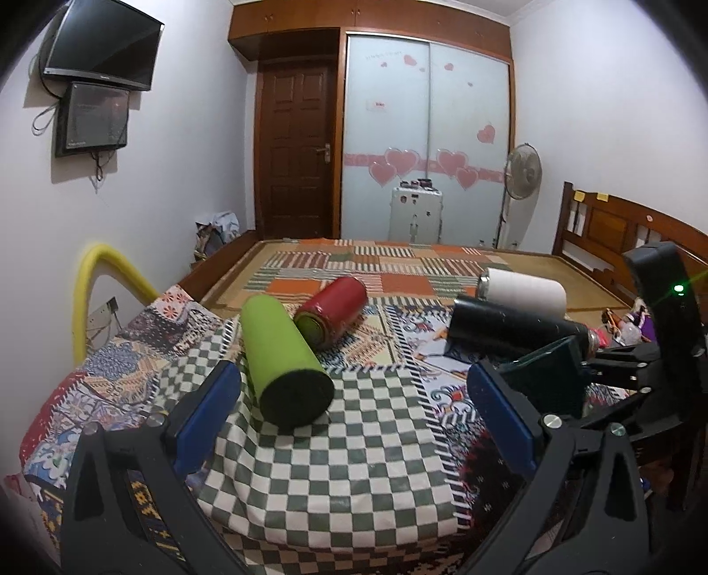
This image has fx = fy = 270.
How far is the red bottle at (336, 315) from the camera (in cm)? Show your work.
Physical size ≈ 5.4 cm
Edges: (318, 293), (347, 328)
Size in pixels = sqrt((347 - 318)^2 + (328 - 293)^2) = 45 px
Distance from the camera = focal length * physical size / size in pixels = 270 * 5.4 / 45 = 32.4 cm
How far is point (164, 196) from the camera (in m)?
1.253
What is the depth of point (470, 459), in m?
0.172
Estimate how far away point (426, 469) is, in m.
0.169
